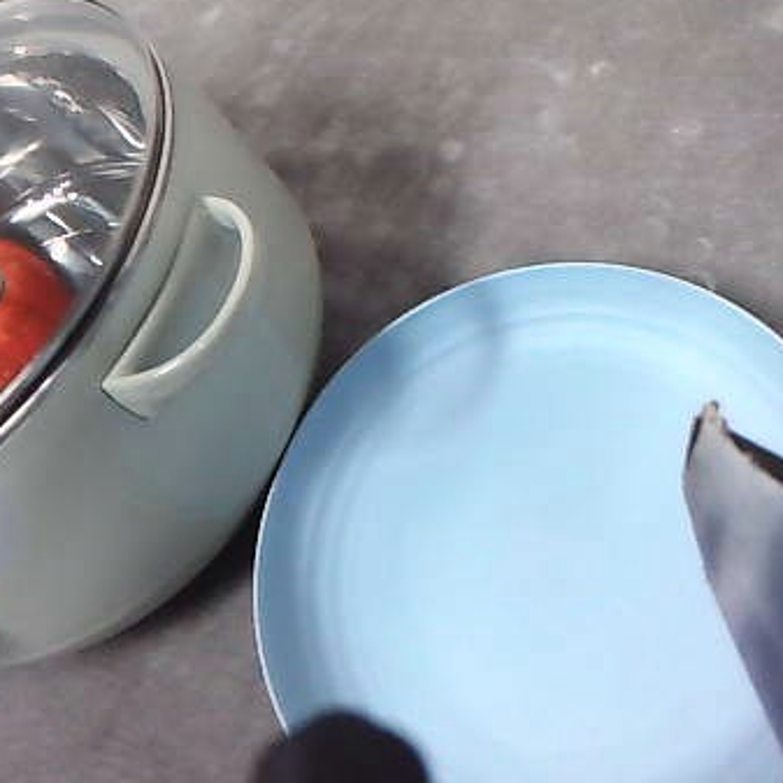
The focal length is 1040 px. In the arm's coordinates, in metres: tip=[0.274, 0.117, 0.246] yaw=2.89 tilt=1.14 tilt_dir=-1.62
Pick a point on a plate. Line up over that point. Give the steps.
Plate: pixel (563, 549)
Going straight down, the gripper lands: below the image
Error right in the image ~ -0.009 m
Error up in the image ~ 0.087 m
Image right, in the arm's axes = (cos(yaw), sin(yaw)) = (cos(2.89), sin(2.89)) = (-0.969, 0.249)
Image up, in the arm's axes = (-sin(yaw), cos(yaw)) = (-0.249, -0.969)
Move = error right * image right + error up * image up = -0.009 * (-0.969, 0.249) + 0.087 * (-0.249, -0.969) = (-0.013, -0.087) m
Goal = tip + move = (0.274, 0.117) + (-0.013, -0.087) = (0.261, 0.030) m
Length of the move = sqrt((-0.013)**2 + (-0.087)**2) = 0.088 m
Lined up to begin with (within 0.02 m)? 0.088 >= 0.02, so no
